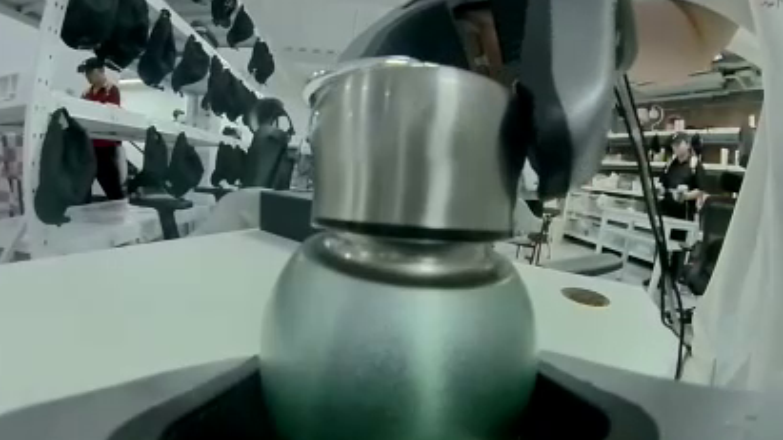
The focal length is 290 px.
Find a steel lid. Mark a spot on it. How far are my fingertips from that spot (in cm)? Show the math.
Where the fingertips would meet: pixel (410, 348), depth ≈ 11.0 cm
Steel lid: pixel (414, 147), depth ≈ 6.9 cm
Ahead = object depth − fingertip depth = 6.9 − 11.0 = -4.1 cm
Right of the fingertips ≈ -0.2 cm
Down from the fingertips ≈ -7.1 cm
Total distance = √(ahead² + right² + down²) = √((-4.1)² + (-0.2)² + (-7.1)²) = 8.2 cm
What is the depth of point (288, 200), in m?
0.444
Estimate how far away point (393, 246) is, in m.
0.074
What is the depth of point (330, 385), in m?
0.066
